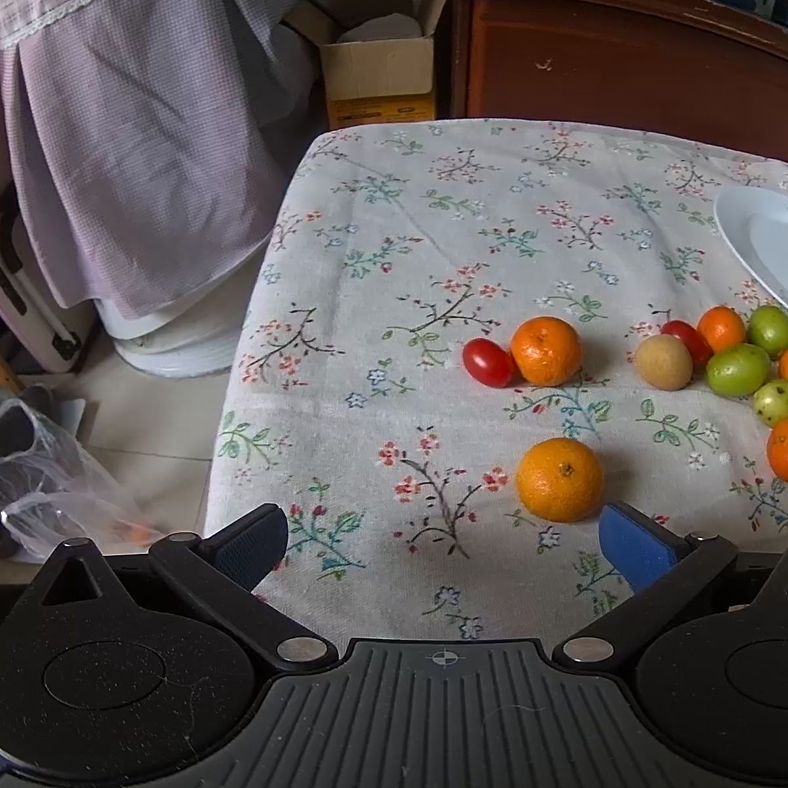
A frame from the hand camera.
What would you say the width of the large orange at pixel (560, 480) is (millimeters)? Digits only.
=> 35
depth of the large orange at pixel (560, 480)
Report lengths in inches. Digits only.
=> 6.9
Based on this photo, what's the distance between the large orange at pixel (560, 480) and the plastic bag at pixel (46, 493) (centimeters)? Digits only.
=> 52.2
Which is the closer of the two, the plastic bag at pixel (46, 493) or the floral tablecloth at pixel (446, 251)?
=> floral tablecloth
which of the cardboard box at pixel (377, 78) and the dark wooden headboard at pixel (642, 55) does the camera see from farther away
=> cardboard box
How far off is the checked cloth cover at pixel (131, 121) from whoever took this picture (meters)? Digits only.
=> 0.363
